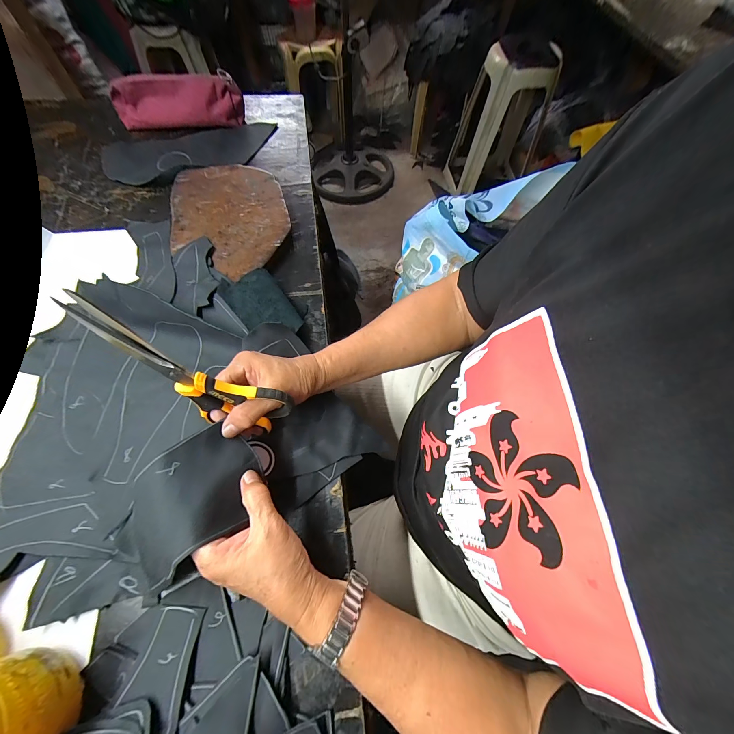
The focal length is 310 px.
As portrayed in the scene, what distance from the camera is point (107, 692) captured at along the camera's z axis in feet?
0.82

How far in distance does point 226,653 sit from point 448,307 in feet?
1.28

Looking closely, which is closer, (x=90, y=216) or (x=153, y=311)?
(x=153, y=311)

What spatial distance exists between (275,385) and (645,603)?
28.5 centimetres

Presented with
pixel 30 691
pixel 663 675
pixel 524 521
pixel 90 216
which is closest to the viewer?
pixel 663 675

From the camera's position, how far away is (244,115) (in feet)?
2.12

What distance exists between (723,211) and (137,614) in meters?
0.49

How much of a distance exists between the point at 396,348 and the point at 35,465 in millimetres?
403

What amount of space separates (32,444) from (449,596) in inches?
19.80

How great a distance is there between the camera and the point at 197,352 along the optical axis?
0.38 m

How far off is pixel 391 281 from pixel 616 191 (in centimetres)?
126.7

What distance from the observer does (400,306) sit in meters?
0.37

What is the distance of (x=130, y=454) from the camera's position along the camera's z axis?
0.33 m

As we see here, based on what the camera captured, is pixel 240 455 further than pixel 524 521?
Yes

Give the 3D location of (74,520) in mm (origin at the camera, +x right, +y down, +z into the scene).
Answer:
(-286, 150, 301)

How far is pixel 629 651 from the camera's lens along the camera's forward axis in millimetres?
142

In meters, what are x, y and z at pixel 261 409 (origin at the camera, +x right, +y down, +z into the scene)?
(-0.099, 0.040, 0.290)

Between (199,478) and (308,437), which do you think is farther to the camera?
(308,437)

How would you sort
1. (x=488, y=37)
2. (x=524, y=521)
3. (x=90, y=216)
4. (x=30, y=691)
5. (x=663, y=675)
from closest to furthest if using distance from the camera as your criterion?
(x=663, y=675)
(x=524, y=521)
(x=30, y=691)
(x=90, y=216)
(x=488, y=37)

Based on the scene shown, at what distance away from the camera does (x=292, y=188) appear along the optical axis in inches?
21.36

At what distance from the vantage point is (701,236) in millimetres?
141

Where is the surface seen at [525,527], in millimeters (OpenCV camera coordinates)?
(99, 100, 192)

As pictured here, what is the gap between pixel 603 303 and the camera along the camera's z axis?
0.17 meters
